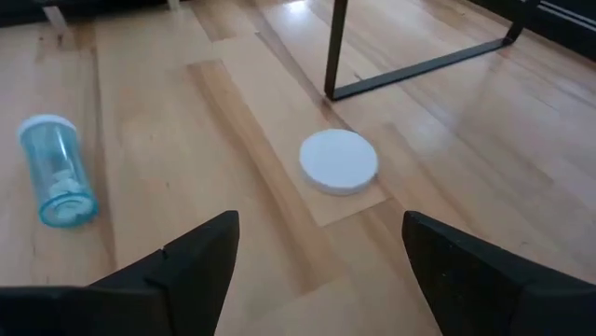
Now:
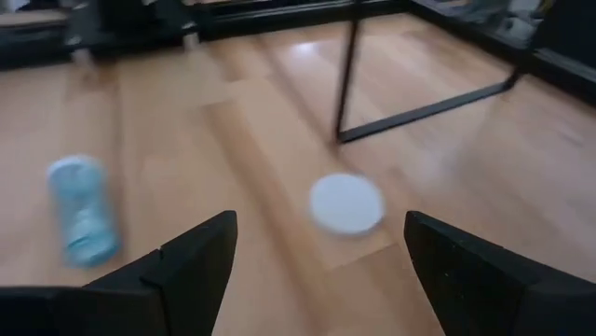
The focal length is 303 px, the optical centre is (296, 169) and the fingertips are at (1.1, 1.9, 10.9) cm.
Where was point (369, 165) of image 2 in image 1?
[363, 122]
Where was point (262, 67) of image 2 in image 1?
[251, 24]
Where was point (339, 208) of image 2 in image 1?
[332, 164]
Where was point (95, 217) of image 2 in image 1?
[73, 177]
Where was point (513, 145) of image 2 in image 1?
[513, 100]
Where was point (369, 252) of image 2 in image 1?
[363, 207]
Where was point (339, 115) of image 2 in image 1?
[333, 72]
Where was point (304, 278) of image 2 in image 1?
[295, 235]
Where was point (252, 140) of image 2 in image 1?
[241, 99]
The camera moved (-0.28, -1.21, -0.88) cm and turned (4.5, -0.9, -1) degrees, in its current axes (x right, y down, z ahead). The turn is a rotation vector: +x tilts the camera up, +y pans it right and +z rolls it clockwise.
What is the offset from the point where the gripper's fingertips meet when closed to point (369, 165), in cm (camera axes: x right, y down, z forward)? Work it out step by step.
In image 1: (363, 122)
Lens distortion: small
Corrected for the turn = (363, 122) rotated by (-4.5, 0.9, 1) degrees = (368, 147)
Shift in y = 147 - 165 = -18 px
Pixels from centre = 147 - 169 = -22 px
Depth = (focal length * move down - pixels from centre * move ahead) / shift = (303 * (-1.21) - (-22) * (-0.88)) / (-18) = (-366.63 - 19.36) / (-18) = -385.99 / (-18) = 21.4 cm
Right of the camera = (x - centre x) * depth / focal length = (369 - 296) * 21.4 / 303 = 5.2 cm
Down from the camera = (y - centre y) * depth / focal length = (165 - 169) * 21.4 / 303 = -0.3 cm
Offset = (right, down, depth) - fingertips = (5.2, -0.3, 21.4) - (1.1, 1.9, 10.9) = (4.1, -2.2, 10.5) cm
Is that point where the fingertips would close? no
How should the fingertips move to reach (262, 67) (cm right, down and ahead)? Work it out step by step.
In image 1: (251, 24)
Lens distortion: small
Corrected for the turn = (251, 24) rotated by (-4.5, 0.9, 1) degrees = (260, 52)
Shift in y = 52 - 67 = -15 px
Pixels from centre = 52 - 169 = -117 px
Depth = (focal length * move down - pixels from centre * move ahead) / shift = (303 * (-1.21) - (-117) * (-0.88)) / (-15) = (-366.63 - 102.96) / (-15) = -469.59 / (-15) = 31.3 cm
Right of the camera = (x - centre x) * depth / focal length = (262 - 296) * 31.3 / 303 = -3.5 cm
Down from the camera = (y - centre y) * depth / focal length = (67 - 169) * 31.3 / 303 = -10.5 cm
Offset = (right, down, depth) - fingertips = (-3.5, -10.5, 31.3) - (1.1, 1.9, 10.9) = (-4.6, -12.4, 20.4) cm
Is that point where the fingertips would close? no
